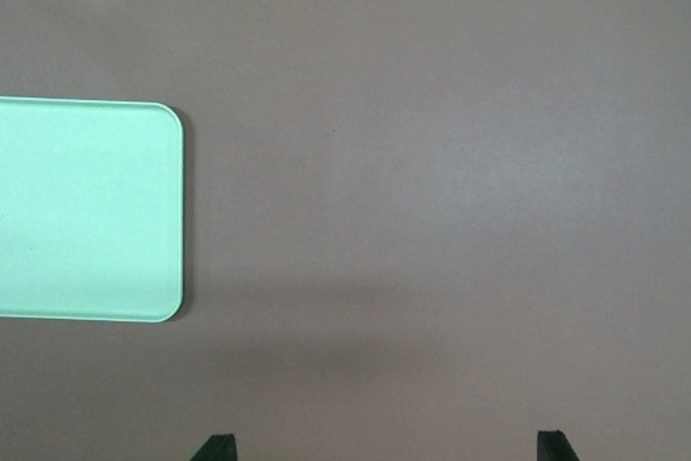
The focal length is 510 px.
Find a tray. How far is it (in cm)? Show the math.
Position in the image: (90, 170)
Edges: (90, 102), (90, 318)
Apparent span = 318 - 102 = 216 px
Real span ≈ 26.3 cm
Depth = focal length × real span / apparent span = 510 × 26.3 / 216 = 62.1 cm
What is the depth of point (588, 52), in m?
0.601
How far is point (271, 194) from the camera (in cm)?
61.8
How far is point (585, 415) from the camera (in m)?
0.636
